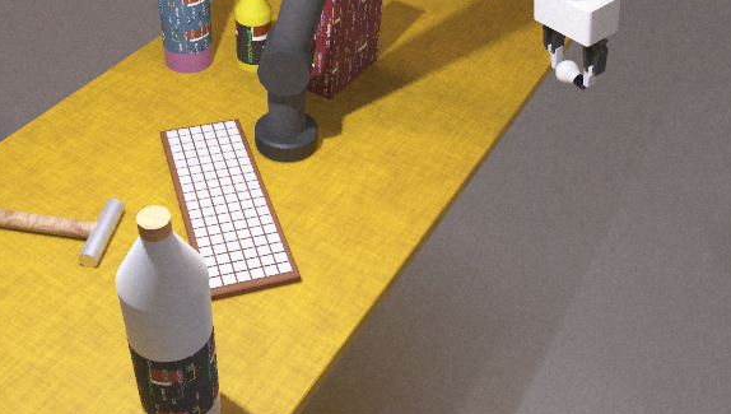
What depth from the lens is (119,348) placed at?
3.129ft

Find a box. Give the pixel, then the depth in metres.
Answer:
[349, 23], 1.298 metres

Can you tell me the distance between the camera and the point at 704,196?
7.230ft

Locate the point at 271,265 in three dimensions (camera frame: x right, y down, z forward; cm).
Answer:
(-12.6, 7.9, 104.9)

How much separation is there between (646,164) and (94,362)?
1780mm

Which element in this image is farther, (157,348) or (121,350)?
(121,350)

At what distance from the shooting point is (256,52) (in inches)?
54.22

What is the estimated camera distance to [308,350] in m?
0.975

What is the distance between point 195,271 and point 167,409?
187 mm

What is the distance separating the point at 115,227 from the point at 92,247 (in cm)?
6.1

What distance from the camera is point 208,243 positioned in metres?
1.069

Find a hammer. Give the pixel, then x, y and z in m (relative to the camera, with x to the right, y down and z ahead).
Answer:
[37, 223], at (-0.456, 0.023, 1.064)

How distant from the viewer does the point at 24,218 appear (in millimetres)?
1066

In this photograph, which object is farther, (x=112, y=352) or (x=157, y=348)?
(x=112, y=352)

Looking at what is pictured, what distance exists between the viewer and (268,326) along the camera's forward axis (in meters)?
0.997

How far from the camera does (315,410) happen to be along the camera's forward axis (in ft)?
5.318

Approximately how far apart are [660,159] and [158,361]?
1.885 metres

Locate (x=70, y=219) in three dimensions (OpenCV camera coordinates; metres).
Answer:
(-0.411, 0.018, 1.070)
